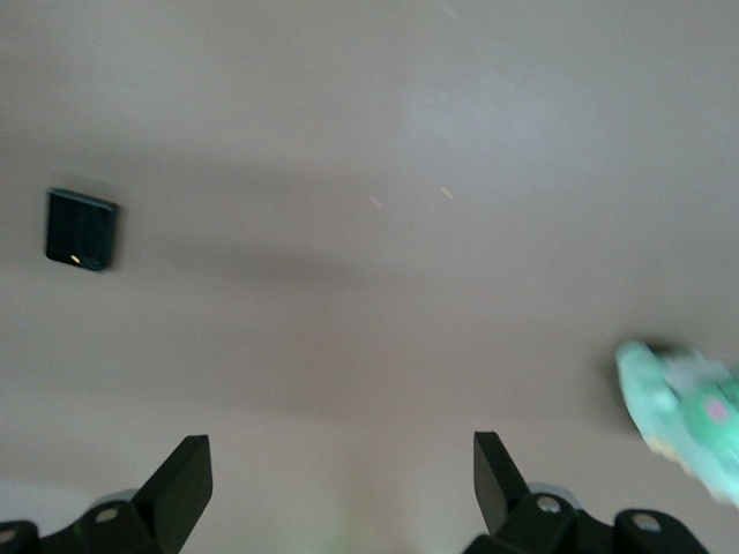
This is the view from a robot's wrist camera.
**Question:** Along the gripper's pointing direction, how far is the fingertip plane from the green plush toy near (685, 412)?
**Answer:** Around 259 millimetres forward.

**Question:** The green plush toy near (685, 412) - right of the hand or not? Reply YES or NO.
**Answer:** YES

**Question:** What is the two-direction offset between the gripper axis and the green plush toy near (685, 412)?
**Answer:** Move the gripper 322 millimetres right and 103 millimetres down.

